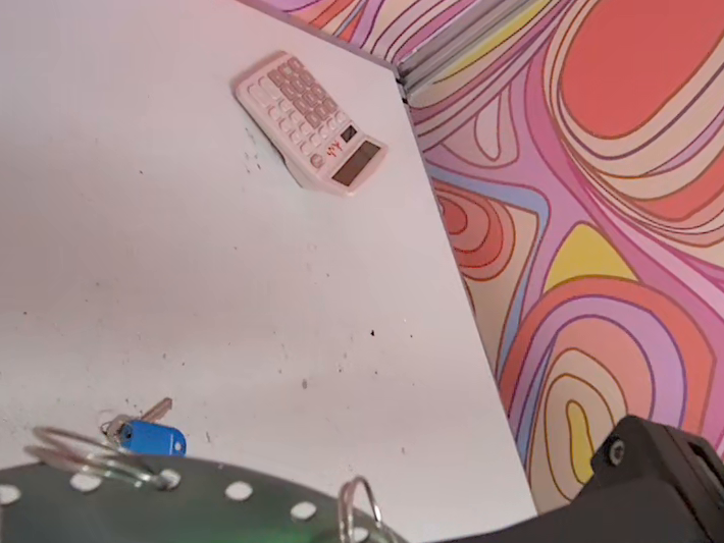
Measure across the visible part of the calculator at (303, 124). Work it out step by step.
True span ≈ 14.8 cm
Edges: (249, 71), (363, 183)
Span in pixels = √((363 − 249)² + (183 − 71)²) = 160 px
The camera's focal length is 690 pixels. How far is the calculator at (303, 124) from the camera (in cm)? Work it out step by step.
Depth = focal length × true span / span in pixels = 690 × 14.8 / 160 = 63.8 cm
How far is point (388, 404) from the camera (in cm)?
64.6
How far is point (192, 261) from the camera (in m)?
0.529
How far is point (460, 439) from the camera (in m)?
0.717
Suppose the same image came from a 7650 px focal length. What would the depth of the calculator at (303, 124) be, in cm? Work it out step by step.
Depth = focal length × true span / span in pixels = 7650 × 14.8 / 160 = 707.6 cm
